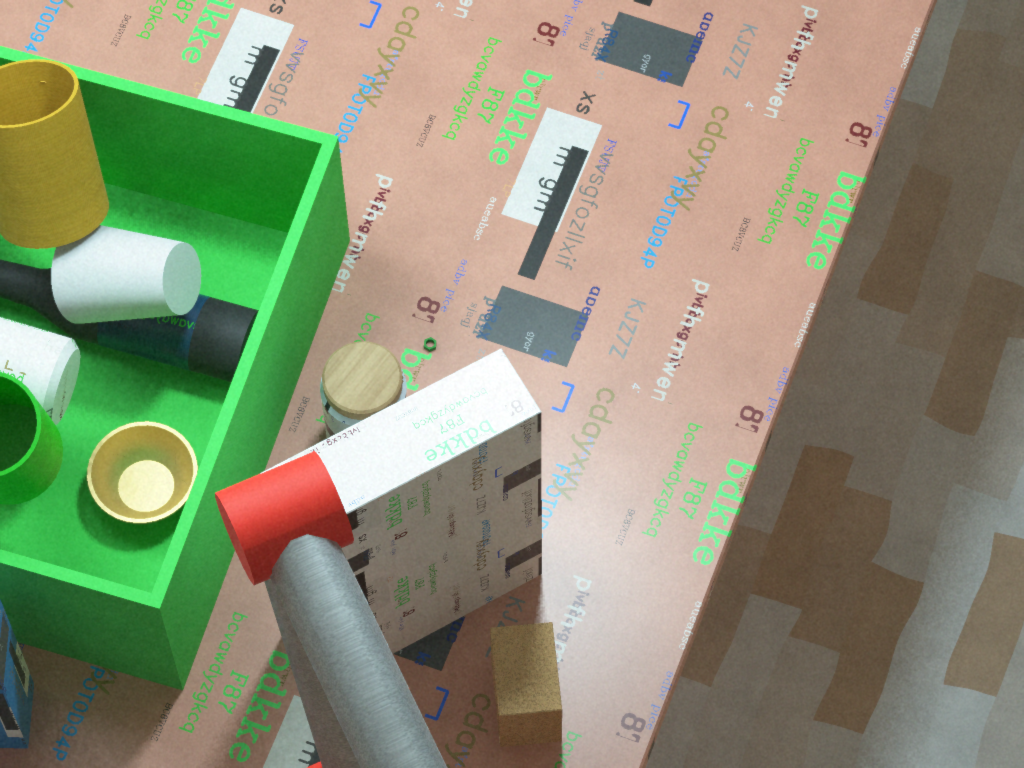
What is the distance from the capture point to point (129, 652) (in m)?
2.483

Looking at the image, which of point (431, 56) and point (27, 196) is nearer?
point (27, 196)

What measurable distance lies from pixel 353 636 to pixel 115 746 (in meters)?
0.522

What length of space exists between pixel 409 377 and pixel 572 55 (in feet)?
1.051

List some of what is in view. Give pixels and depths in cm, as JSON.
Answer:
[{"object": "bowl", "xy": [142, 472], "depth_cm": 259.6}, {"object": "cup", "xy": [124, 277], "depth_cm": 251.2}]

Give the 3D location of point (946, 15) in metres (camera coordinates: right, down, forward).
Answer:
(0.453, -0.385, 3.496)

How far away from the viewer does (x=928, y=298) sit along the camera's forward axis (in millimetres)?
3356

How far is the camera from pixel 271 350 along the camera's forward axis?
2507 mm

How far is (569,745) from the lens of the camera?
2.505m

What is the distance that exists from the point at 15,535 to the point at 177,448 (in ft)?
0.462

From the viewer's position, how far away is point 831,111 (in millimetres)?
2734

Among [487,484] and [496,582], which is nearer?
[487,484]

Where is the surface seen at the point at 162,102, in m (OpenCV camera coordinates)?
(-0.266, -0.214, 2.551)

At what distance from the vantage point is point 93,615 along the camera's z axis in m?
2.432

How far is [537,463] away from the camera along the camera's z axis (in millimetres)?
2369

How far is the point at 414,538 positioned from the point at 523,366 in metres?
0.310

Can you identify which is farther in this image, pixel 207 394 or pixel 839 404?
pixel 839 404

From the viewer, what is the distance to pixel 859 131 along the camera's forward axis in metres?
2.726
